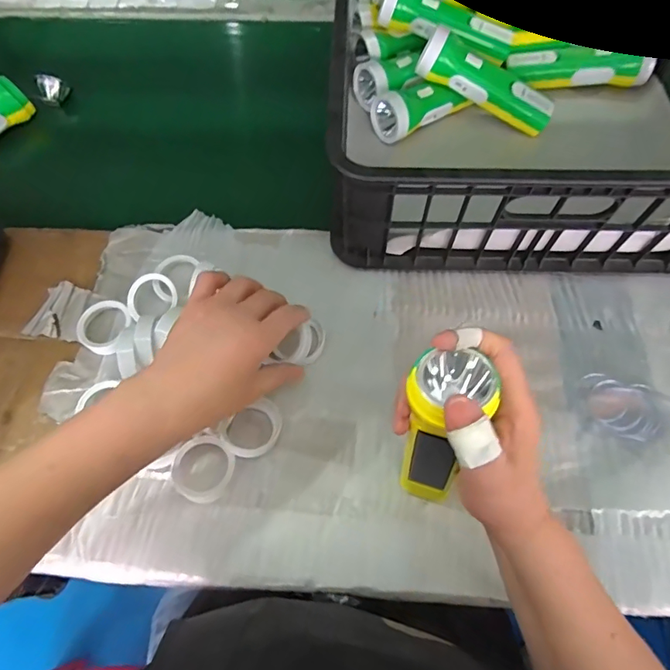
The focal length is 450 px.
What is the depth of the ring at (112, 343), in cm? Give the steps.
Edge pixels: (119, 301), (92, 352)
Actual size ≈ 5.7 cm
Size in pixels = √((119 − 92)² + (352 − 301)²) = 58 px
Depth = focal length × actual size ÷ size in pixels = 450 × 5.7 ÷ 58 = 44.2 cm
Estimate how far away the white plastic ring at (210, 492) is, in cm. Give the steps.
Edge pixels: (205, 433), (204, 503)
Actual size ≈ 6.0 cm
Size in pixels = √((205 − 204)² + (503 − 433)²) = 70 px
Depth = focal length × actual size ÷ size in pixels = 450 × 6.0 ÷ 70 = 38.6 cm
